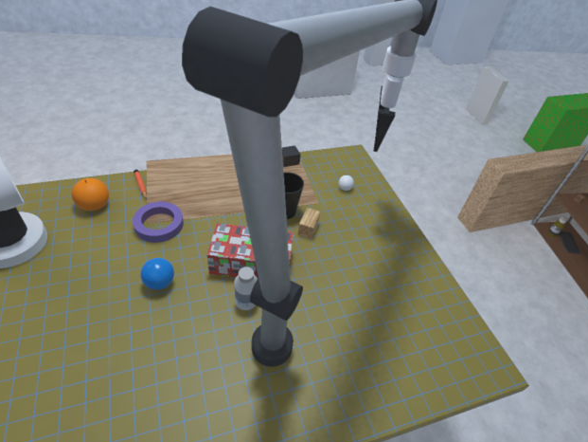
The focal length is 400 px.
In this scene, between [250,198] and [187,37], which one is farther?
[250,198]

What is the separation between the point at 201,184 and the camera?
3.637 feet

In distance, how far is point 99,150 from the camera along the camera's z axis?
2195mm

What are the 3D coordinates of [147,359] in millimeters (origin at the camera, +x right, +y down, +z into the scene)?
(-274, 259, 761)

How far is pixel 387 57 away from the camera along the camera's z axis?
777 mm

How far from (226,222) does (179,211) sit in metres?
0.117

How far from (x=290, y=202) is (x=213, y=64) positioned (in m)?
0.718

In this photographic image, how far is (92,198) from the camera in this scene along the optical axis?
0.963 meters

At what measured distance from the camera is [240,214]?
1.042 metres

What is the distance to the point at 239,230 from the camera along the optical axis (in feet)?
2.990

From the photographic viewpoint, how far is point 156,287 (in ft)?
2.743

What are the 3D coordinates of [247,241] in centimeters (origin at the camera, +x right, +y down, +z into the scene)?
(-10.3, 4.5, 89.2)

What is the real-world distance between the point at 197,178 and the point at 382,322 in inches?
24.59

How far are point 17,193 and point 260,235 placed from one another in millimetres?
608

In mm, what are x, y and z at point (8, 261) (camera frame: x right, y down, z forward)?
(-599, 84, 861)

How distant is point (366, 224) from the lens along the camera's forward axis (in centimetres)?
105.6

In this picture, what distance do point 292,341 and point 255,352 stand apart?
0.237 feet

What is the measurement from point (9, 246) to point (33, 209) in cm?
15.2

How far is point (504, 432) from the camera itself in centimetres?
134.5
